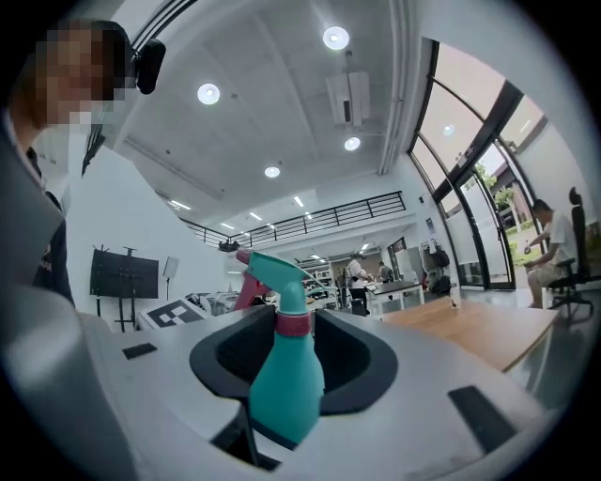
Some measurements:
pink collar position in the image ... (x=292, y=324)
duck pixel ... can't see any duck
